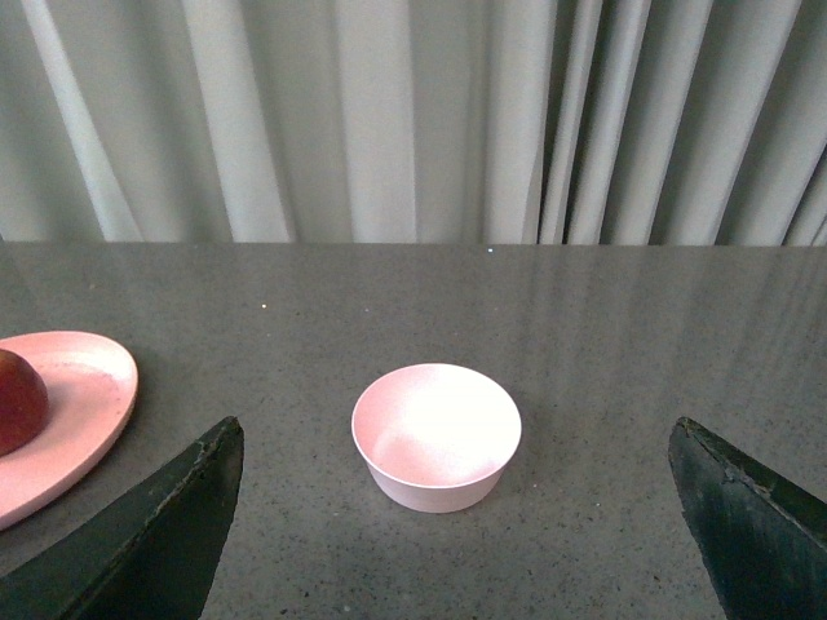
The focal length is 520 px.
* **tool tip to the apple at (x=20, y=402):** 421 millimeters
* **the bowl at (x=438, y=438) separation from fingertips:** 323 millimeters
